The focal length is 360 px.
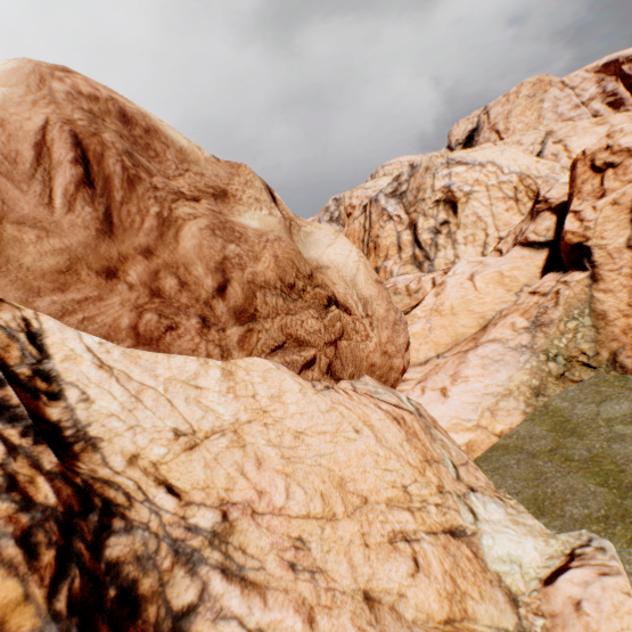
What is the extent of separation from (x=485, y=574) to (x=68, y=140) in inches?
459

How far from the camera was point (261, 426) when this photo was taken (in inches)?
305

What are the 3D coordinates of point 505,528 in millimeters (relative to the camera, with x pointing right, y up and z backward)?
(3963, -4429, -7554)

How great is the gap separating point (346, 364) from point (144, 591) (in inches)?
333

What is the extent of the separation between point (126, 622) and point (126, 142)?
9.54 meters

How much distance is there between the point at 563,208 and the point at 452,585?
18621 mm

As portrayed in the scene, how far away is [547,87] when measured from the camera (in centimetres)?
7014

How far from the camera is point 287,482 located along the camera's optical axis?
21.8 feet

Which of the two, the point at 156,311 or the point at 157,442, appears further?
the point at 156,311

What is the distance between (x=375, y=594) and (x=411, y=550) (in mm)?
1159

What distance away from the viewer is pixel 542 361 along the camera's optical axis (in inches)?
513

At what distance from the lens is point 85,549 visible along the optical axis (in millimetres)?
4105

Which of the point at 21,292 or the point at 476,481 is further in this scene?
the point at 476,481

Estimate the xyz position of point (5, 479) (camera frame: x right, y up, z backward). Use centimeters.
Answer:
(-315, -166, -391)

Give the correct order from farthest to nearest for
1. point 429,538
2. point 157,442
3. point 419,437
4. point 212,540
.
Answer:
1. point 419,437
2. point 429,538
3. point 157,442
4. point 212,540

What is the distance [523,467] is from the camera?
9.95 meters

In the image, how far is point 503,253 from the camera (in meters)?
21.0

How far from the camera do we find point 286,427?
791 centimetres

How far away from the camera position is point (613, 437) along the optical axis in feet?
31.4

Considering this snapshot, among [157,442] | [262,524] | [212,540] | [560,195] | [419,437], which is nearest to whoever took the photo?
[212,540]

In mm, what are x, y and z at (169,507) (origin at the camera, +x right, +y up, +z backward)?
(-2078, -2722, -5381)

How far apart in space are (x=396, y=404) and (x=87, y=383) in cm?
798
